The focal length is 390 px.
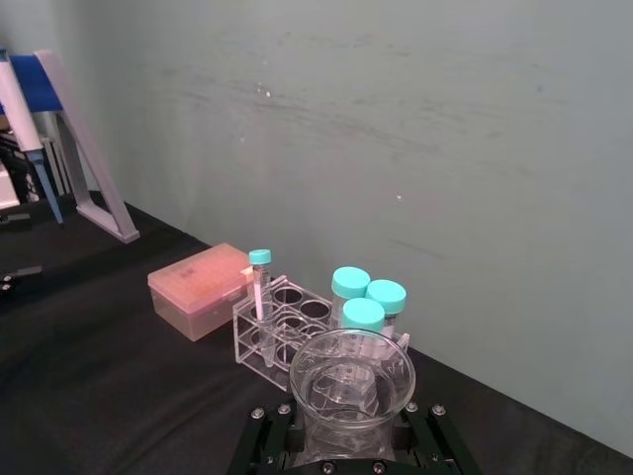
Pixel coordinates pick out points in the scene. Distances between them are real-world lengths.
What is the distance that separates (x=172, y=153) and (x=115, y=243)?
52.8 centimetres

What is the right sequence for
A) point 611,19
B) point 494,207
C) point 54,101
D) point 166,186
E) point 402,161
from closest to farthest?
point 611,19
point 54,101
point 494,207
point 402,161
point 166,186

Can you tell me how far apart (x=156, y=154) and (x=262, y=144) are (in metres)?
0.437

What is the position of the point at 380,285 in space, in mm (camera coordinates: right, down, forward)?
(57, 42, 343)

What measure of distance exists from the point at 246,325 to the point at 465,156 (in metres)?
0.418

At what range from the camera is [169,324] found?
46.2 centimetres

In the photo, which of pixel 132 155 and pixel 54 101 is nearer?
pixel 54 101

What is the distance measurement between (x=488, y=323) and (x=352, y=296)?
447 mm

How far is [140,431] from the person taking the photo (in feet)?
1.137

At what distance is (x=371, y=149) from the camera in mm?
702

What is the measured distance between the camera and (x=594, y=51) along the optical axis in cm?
47.1

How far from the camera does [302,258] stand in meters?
0.911

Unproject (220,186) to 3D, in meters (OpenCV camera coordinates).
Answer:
(-0.245, -0.132, 1.000)

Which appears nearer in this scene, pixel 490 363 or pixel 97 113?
pixel 490 363

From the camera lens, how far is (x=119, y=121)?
1181 millimetres

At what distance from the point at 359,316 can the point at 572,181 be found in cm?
41.5

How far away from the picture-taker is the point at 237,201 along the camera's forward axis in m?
0.977

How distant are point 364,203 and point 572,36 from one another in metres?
0.397

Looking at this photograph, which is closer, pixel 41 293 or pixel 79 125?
pixel 41 293

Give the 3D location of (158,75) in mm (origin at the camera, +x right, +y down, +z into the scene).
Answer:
(-400, -414, 987)

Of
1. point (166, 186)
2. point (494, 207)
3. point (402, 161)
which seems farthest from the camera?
point (166, 186)

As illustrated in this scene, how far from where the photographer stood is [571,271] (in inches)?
22.58

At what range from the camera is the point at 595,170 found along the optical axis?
0.512 m
